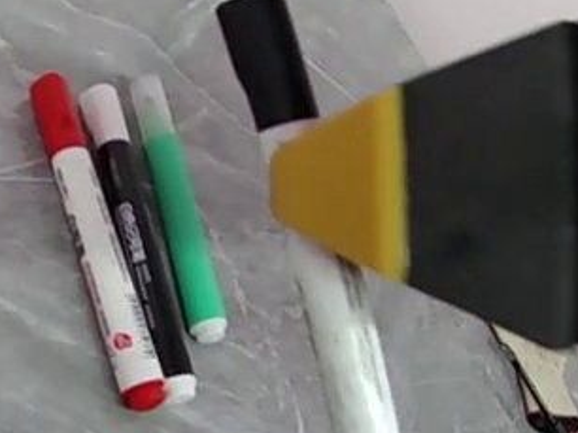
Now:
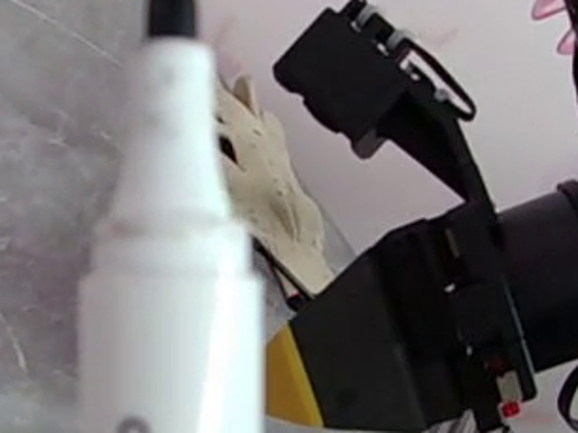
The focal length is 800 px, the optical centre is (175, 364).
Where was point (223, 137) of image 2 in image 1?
hidden
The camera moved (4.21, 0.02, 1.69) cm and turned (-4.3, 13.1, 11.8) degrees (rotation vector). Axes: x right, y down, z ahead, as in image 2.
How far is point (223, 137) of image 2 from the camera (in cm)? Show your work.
In image 1: hidden, so can't triangulate
Depth: about 53.2 cm
